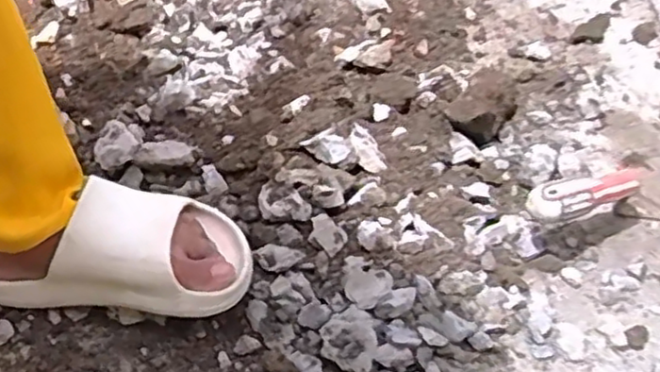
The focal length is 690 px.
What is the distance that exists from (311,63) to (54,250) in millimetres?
391

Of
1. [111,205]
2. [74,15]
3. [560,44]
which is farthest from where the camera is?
[560,44]

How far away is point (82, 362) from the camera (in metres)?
0.58

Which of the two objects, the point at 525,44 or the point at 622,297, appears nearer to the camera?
the point at 622,297

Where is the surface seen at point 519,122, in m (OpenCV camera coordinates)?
(0.198, -0.067, 0.772)

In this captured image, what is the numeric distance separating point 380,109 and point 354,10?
0.687 ft

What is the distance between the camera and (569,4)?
908 mm

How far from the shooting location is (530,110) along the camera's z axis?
2.603 feet

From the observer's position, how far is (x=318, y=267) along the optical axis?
2.070 ft

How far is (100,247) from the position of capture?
1.802ft

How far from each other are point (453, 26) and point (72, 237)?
55.4 cm

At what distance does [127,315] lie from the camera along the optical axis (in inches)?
23.25

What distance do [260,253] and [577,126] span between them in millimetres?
371

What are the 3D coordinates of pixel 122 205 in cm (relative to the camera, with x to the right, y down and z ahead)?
(-17.4, 1.6, 56.3)

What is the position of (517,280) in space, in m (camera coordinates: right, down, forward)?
(0.162, 0.084, 0.637)

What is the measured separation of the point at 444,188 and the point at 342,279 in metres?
0.14

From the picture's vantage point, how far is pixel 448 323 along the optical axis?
0.59 meters

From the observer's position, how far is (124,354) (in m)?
0.59

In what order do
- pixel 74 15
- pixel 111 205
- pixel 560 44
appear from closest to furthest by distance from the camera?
pixel 111 205
pixel 74 15
pixel 560 44

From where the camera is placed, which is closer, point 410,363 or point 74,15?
point 410,363

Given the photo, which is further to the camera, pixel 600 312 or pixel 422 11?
pixel 422 11

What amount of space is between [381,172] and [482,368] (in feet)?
0.69

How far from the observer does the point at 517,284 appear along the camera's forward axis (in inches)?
24.99
